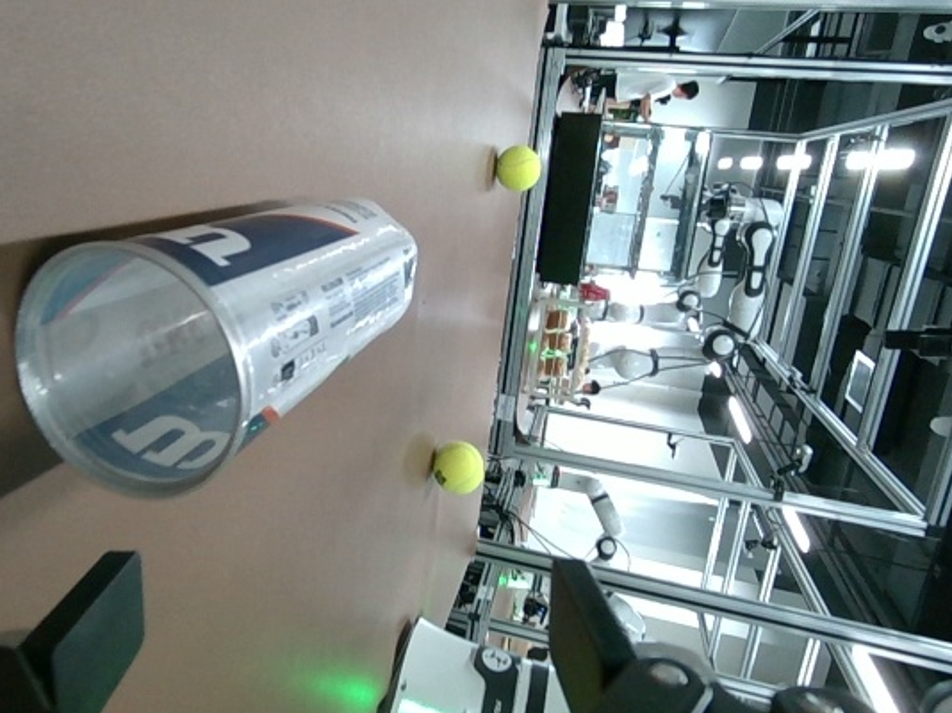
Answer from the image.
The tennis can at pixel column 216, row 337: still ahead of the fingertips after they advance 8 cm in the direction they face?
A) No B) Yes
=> A)
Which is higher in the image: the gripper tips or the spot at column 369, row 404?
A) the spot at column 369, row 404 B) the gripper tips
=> A)
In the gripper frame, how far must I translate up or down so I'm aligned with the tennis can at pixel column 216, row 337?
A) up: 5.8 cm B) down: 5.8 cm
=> A)
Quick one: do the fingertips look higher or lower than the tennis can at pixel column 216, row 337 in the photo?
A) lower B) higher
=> A)
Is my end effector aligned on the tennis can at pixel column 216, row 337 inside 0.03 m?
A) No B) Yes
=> A)
